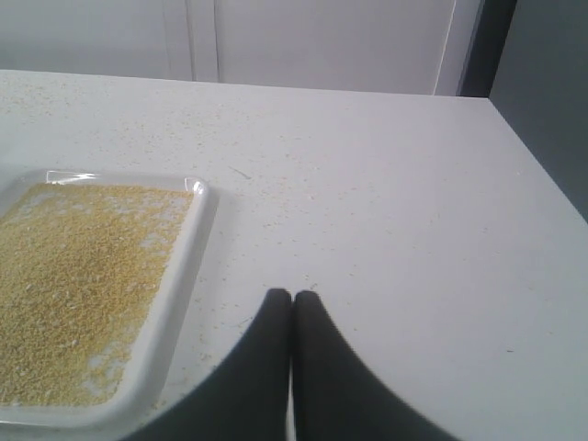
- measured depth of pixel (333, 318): 34.4 centimeters
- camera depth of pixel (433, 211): 45.8 centimeters
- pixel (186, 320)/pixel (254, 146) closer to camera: Pixel (186, 320)
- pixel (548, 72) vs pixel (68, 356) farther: Pixel (548, 72)
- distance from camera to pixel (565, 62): 53.1 centimeters
